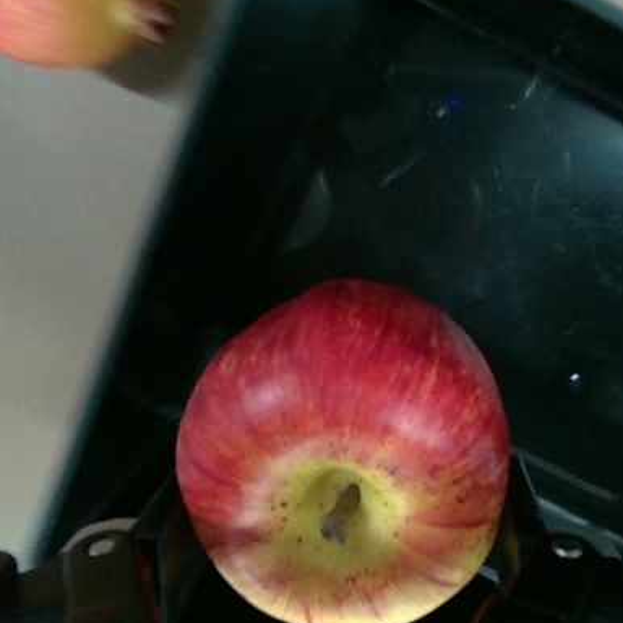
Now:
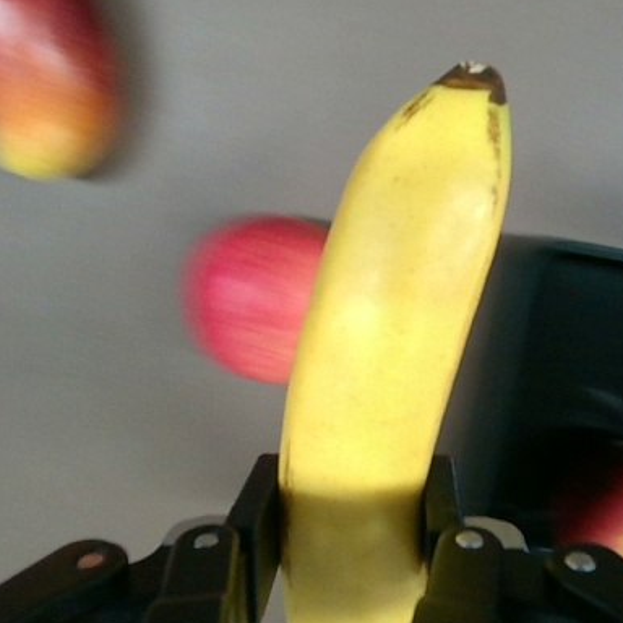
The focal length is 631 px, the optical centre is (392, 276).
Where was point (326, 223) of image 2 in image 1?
out of view
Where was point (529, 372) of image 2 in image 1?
[363, 175]
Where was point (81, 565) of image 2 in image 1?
on the gripper
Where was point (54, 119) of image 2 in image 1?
out of view
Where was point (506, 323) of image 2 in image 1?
[350, 103]
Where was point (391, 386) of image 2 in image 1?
out of view
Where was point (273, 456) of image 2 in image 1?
on the gripper
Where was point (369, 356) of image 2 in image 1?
out of view
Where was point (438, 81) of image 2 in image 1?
out of view
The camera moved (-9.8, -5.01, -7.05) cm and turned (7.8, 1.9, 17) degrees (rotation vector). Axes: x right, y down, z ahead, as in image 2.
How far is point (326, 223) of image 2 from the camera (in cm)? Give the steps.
In image 1: out of view, so can't triangulate
Estimated depth ≈ 31.9 cm
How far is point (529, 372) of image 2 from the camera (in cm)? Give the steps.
In image 1: (363, 175)
Lens distortion: small
Without the rotation = (363, 175) rotated by (-7.8, -1.9, -17) degrees = (327, 276)
Shift in x = 327 − 529 = -202 px
Pixels from centre = 327 − 392 = -65 px
Depth = (focal length × move right − pixels from centre × move ahead) / shift = (631 × (-9.8) − (-65) × (-7.05)) / (-202) = (-6183.8 − 458.25) / (-202) = -6642.05 / (-202) = 32.9 cm
